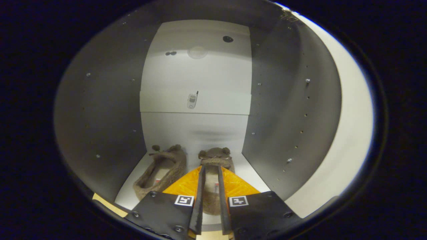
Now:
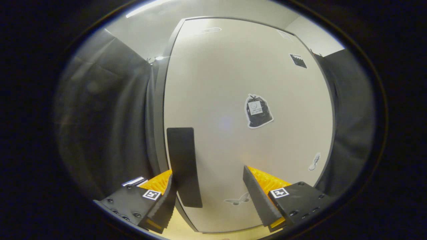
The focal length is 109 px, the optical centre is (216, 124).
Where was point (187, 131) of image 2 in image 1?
moved
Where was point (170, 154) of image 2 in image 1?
moved
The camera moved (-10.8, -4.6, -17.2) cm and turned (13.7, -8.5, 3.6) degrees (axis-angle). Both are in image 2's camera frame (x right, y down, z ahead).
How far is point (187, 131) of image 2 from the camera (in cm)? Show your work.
Match in image 1: it moved, so can't triangulate
Estimated depth ≈ 10.8 cm
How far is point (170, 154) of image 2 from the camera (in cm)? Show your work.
Match in image 1: it moved, so can't triangulate
Estimated depth ≈ 10.6 cm
